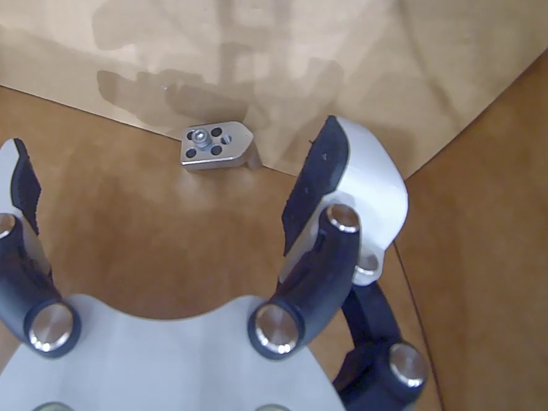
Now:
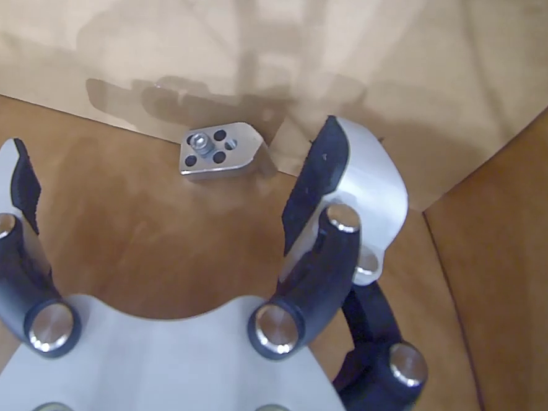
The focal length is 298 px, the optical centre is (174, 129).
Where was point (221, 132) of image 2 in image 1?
[218, 129]
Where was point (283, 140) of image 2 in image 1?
[266, 134]
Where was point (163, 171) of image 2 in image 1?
[164, 163]
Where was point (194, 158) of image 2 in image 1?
[194, 151]
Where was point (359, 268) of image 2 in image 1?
on the gripper
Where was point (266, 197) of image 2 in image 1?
[253, 186]
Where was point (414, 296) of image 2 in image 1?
hidden
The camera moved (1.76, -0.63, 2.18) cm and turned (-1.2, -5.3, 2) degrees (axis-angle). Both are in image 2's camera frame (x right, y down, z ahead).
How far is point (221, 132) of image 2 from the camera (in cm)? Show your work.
In image 1: (218, 129)
Lens distortion: small
Without the rotation = (218, 129) rotated by (1.2, 5.3, -2) degrees = (247, 121)
Shift in x = 247 - 221 = 26 px
Pixels from centre = 247 - 174 = 73 px
Depth = (focal length · move right - pixels from centre · move ahead) / shift = (298 · 1.76 - 73 · 2.18) / 26 = (524.48 - 159.14) / 26 = 365.34 / 26 = 14.1 cm
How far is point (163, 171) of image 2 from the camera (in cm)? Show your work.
In image 1: (164, 163)
Lens distortion: small
Without the rotation = (164, 163) rotated by (1.2, 5.3, -2) degrees = (193, 157)
Shift in x = 193 - 163 = 30 px
Pixels from centre = 193 - 174 = 19 px
Depth = (focal length · move right - pixels from centre · move ahead) / shift = (298 · 1.76 - 19 · 2.18) / 30 = (524.48 - 41.42) / 30 = 483.06 / 30 = 16.1 cm
